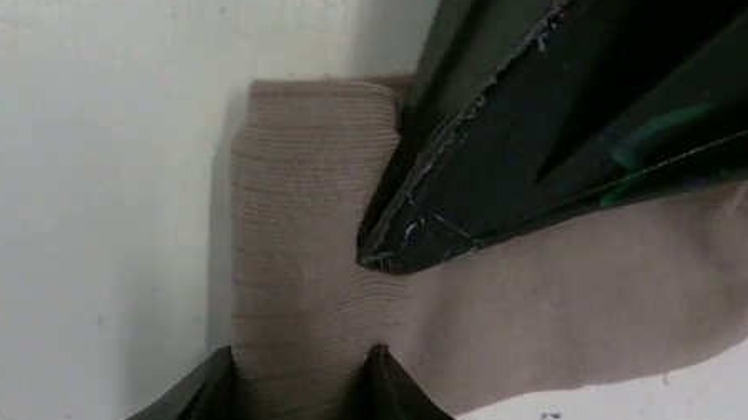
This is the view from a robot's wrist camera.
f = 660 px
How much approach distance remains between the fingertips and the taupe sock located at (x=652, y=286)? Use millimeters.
about 25 millimeters
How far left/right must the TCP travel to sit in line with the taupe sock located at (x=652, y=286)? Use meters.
0.089 meters to the right
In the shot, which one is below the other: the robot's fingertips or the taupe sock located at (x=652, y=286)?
the robot's fingertips
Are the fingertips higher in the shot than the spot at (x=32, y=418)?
yes
